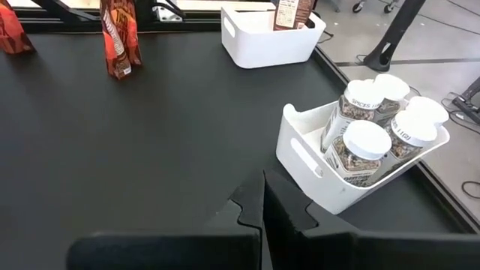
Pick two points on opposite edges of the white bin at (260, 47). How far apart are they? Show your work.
Physical size: about 20.3 cm
Opposite edges: (221, 36), (315, 43)
Size in the image = sqrt((315 - 221)^2 + (43 - 36)^2) = 94 px
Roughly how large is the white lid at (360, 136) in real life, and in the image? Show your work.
Physical size: about 4.4 cm
Opposite edges: (347, 127), (385, 152)
Size in the image = sqrt((385 - 347)^2 + (152 - 127)^2) = 45 px
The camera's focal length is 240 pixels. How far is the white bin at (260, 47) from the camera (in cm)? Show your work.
Distance = focal length * physical size / size in the image = 240 * 20.3 / 94 = 51.8 cm
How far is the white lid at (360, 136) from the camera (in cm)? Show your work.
Distance = focal length * physical size / size in the image = 240 * 4.4 / 45 = 23.5 cm
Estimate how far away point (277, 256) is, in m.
0.078
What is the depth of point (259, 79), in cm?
48.4
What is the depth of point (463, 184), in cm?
139.4
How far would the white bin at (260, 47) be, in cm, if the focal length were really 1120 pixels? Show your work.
Distance = focal length * physical size / size in the image = 1120 * 20.3 / 94 = 241.9 cm
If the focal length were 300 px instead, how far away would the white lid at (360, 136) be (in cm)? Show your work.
Distance = focal length * physical size / size in the image = 300 * 4.4 / 45 = 29.3 cm
